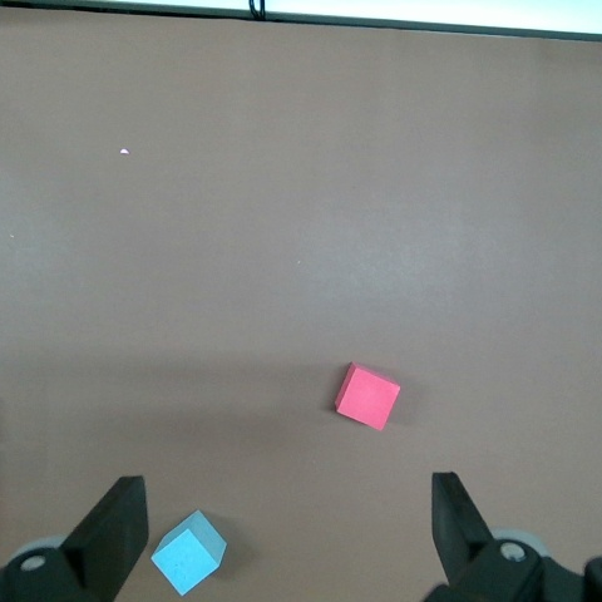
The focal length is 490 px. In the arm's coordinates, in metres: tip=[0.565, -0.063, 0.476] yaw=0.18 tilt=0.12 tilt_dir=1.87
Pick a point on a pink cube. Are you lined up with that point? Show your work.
Pink cube: pixel (368, 394)
Going straight down, the gripper lands at: (317, 349)
Gap right in the picture ≈ 0.062 m
Gap up in the picture ≈ -0.049 m
Picture right, in the arm's axes = (cos(yaw), sin(yaw)) = (cos(0.18), sin(0.18)) = (0.984, 0.179)
Picture up, in the arm's axes = (-sin(yaw), cos(yaw)) = (-0.179, 0.984)
Move = gap right × picture right + gap up × picture up = 0.062 × (0.984, 0.179) + (-0.049) × (-0.179, 0.984) = (0.070, -0.037) m
Goal = tip + move = (0.565, -0.063) + (0.070, -0.037) = (0.635, -0.100) m
Distance to move = √(0.070² + (-0.037)²) = 0.079 m
Lined up (within 0.02 m)? 0.079 ≥ 0.02, so no
